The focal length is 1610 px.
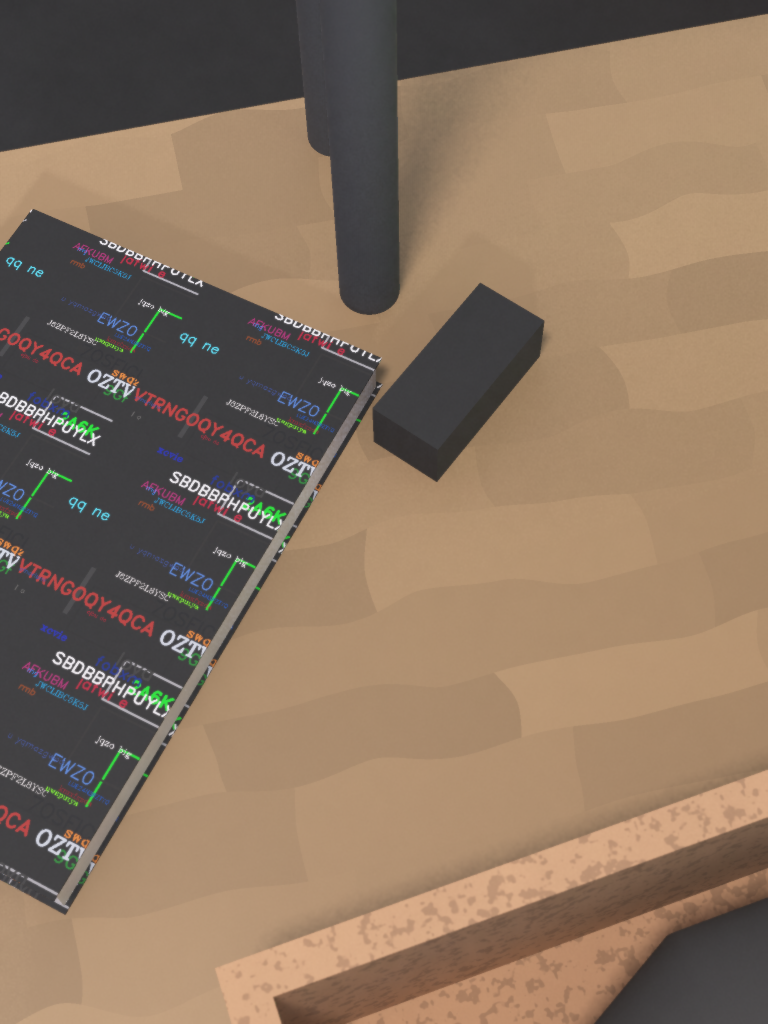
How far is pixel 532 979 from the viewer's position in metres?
0.467

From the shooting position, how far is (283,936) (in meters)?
0.477

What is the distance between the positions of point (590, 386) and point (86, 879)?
236 millimetres

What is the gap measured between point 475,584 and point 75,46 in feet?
3.723

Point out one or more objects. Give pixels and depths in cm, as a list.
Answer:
- block (457, 381): 53.7 cm

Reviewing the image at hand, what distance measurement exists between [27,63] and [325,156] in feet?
3.249

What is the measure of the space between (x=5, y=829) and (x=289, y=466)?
0.146 m

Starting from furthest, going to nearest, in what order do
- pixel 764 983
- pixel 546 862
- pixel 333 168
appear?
1. pixel 333 168
2. pixel 546 862
3. pixel 764 983

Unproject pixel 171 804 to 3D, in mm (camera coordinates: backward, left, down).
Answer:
(-496, 65, 90)

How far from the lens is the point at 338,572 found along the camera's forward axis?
53.0 cm

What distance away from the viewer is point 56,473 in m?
0.528

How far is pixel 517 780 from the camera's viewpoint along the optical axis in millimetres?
497

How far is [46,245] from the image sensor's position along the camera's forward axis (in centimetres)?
57.0

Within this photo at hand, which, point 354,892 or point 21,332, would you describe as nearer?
point 354,892

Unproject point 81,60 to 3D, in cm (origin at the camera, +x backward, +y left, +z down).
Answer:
(-150.6, 28.3, -42.3)

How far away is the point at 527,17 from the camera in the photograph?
1521mm

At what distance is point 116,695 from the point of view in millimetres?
493
